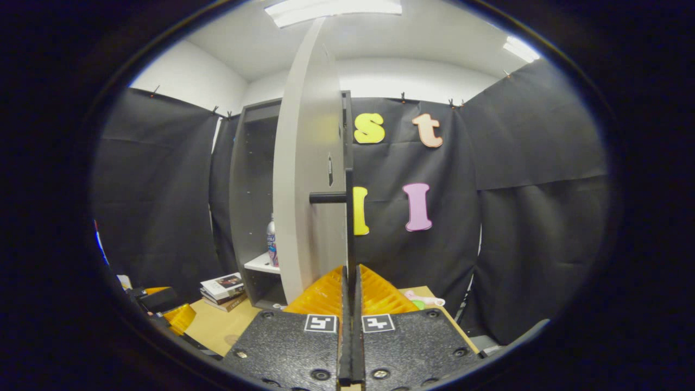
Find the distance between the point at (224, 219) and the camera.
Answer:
36 inches
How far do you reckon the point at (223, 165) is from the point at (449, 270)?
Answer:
65 inches
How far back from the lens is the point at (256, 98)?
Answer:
52 inches
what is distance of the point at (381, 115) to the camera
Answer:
40 inches
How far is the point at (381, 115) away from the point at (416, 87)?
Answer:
18 inches
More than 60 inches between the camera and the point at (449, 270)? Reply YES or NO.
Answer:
NO
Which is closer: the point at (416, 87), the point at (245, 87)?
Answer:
the point at (416, 87)
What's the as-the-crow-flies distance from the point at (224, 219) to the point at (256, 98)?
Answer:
55 inches
